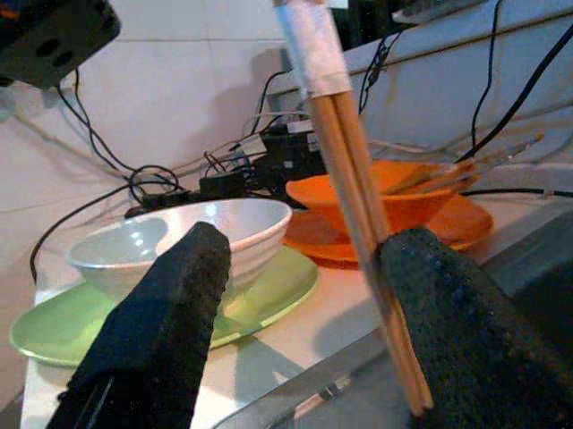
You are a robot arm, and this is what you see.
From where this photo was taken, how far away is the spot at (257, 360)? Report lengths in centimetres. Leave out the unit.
21.4
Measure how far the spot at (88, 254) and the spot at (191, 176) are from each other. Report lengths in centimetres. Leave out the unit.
54.1
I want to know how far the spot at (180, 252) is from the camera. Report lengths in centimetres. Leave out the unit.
8.5
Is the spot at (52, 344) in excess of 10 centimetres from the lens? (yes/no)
yes
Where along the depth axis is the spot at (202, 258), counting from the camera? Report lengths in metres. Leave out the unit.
0.085
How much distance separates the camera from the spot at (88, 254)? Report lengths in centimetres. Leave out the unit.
25.5
